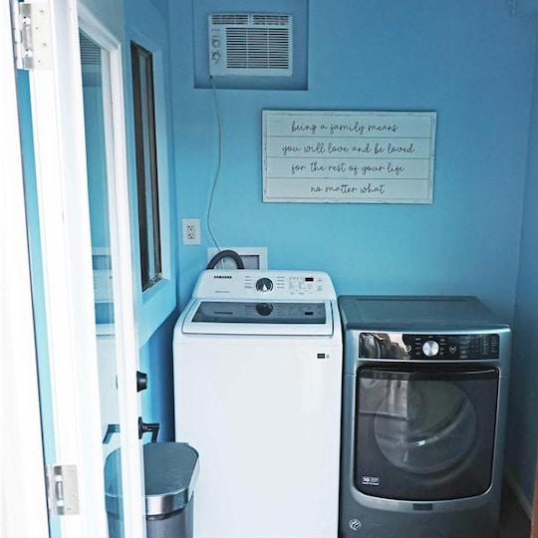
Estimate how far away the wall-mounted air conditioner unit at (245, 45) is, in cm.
319.3
